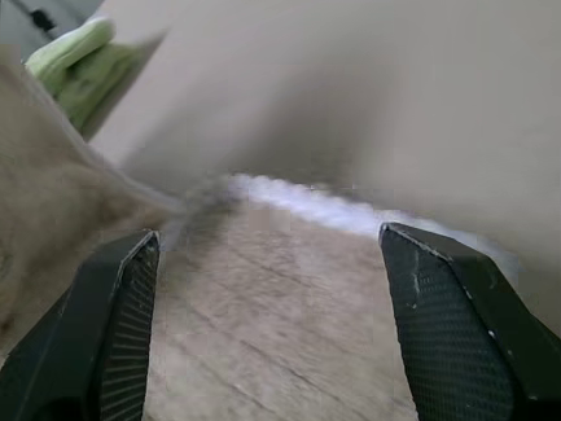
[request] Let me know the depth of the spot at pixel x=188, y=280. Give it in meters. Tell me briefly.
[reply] Looking through the camera, the spot at pixel x=188, y=280 is about 0.193 meters away.
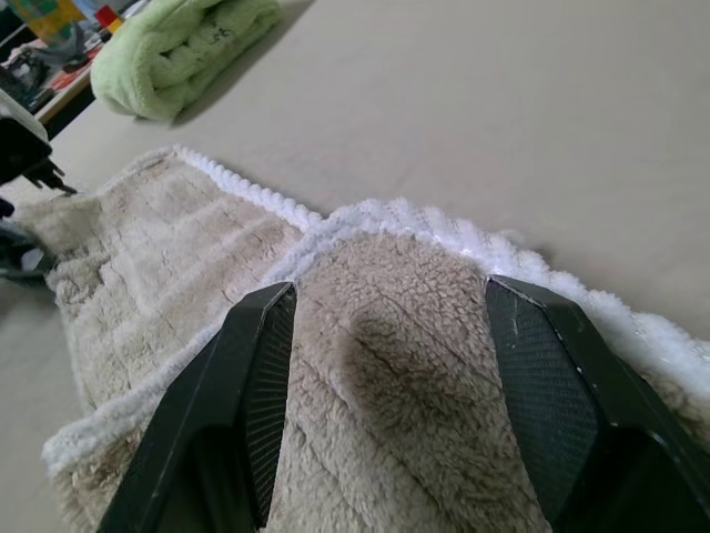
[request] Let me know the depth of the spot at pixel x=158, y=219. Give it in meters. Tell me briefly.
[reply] Looking through the camera, the spot at pixel x=158, y=219 is about 0.227 meters away.
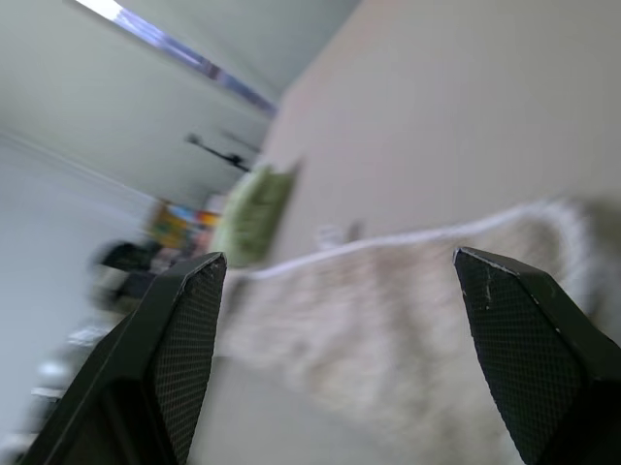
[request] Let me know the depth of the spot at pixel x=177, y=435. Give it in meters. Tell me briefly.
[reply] Looking through the camera, the spot at pixel x=177, y=435 is about 0.066 meters away.
